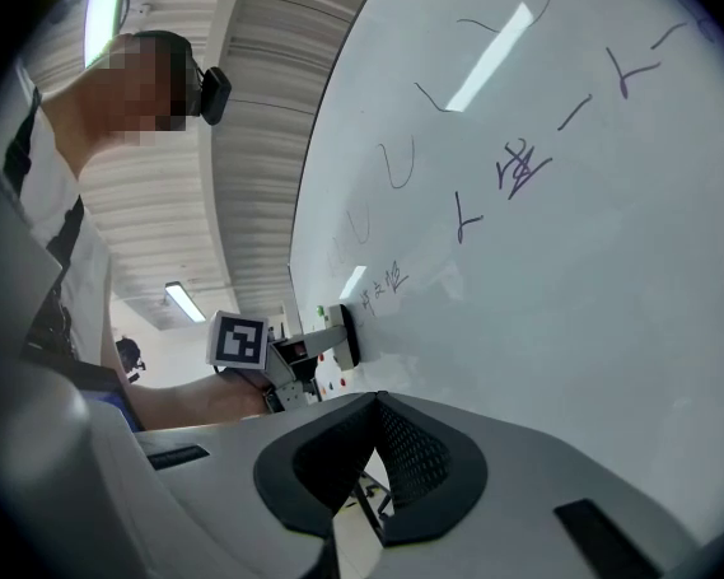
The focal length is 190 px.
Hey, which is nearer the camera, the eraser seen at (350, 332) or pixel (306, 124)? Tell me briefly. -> the eraser seen at (350, 332)
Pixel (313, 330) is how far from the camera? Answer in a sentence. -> It's roughly 63.2 cm from the lens.
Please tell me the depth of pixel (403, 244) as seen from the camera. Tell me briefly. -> 19.1 cm, roughly.
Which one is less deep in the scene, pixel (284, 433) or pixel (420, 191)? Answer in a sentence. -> Pixel (284, 433) is closest.
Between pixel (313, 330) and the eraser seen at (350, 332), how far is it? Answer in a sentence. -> It's about 34.2 cm.
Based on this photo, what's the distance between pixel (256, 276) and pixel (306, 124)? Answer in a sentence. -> It comes to 221.7 cm.
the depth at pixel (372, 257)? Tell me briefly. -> Somewhere near 24.8 cm.
